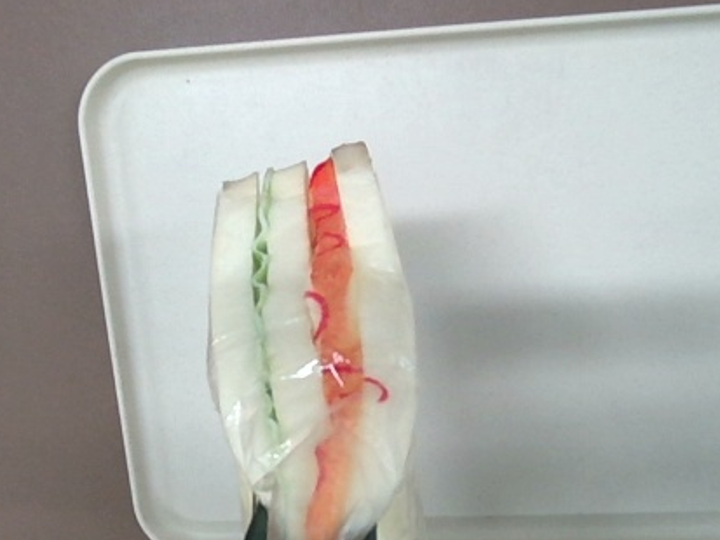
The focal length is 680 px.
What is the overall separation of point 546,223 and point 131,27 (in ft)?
0.733

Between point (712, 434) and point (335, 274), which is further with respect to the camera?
point (712, 434)

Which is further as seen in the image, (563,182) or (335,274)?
(563,182)

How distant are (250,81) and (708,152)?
220mm

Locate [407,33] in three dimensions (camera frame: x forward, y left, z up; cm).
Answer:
(31.9, -2.2, 10.9)

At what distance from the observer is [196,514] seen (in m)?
0.371

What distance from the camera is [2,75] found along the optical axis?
34.7 centimetres

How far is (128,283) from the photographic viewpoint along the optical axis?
355 millimetres

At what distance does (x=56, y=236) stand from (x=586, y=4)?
11.22 inches

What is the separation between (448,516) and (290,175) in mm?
230

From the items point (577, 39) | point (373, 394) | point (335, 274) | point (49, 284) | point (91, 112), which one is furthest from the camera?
point (49, 284)

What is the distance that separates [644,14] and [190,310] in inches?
10.23

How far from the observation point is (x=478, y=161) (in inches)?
12.92

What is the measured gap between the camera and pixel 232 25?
0.332 meters

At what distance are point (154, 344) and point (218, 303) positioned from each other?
19.9cm

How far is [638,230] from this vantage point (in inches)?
12.82

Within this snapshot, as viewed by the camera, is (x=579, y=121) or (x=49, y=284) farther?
(x=49, y=284)

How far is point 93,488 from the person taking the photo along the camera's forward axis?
1.234 feet

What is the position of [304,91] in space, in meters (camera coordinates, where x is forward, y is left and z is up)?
(0.332, 0.027, 0.086)

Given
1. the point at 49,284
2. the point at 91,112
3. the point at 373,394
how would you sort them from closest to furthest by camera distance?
the point at 373,394 → the point at 91,112 → the point at 49,284

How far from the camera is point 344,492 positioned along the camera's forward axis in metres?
0.135

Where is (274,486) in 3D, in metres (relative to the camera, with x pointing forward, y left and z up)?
(0.139, 0.018, -0.045)

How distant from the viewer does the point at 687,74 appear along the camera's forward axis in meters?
0.314
